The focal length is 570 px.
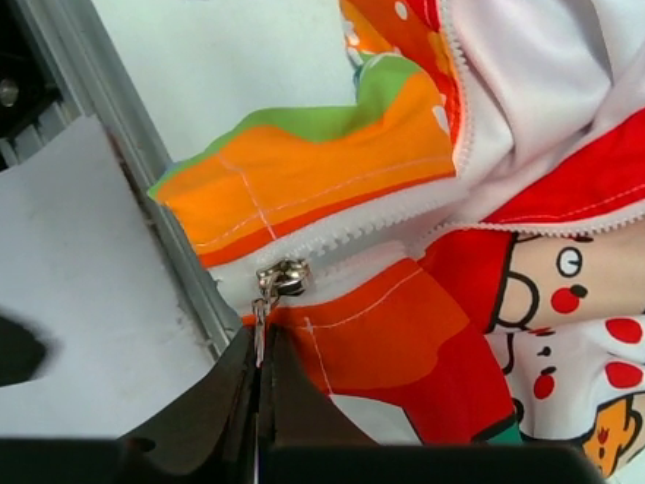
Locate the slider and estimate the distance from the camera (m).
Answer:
(287,277), 0.134 m

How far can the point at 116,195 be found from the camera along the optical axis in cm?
40.3

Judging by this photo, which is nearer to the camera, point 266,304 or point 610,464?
point 266,304

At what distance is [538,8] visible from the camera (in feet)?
0.89

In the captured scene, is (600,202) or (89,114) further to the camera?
(89,114)

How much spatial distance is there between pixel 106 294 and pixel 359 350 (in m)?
0.32

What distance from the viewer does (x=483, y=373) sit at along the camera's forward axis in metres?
0.18

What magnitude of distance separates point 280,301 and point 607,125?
19.9 cm

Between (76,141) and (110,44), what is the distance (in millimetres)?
73

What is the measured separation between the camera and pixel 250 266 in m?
0.13

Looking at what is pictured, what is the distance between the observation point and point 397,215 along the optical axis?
0.15 meters

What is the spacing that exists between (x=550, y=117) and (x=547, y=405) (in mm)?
126

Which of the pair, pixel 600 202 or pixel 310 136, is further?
pixel 600 202

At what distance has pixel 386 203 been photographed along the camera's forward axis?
0.15m

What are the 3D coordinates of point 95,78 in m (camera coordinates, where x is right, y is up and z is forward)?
(-0.161, 0.116, 0.403)

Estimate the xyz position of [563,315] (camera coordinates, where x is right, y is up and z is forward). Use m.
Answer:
(0.114, -0.035, 0.276)

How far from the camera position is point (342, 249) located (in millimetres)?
145

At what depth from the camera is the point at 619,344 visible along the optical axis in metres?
0.24
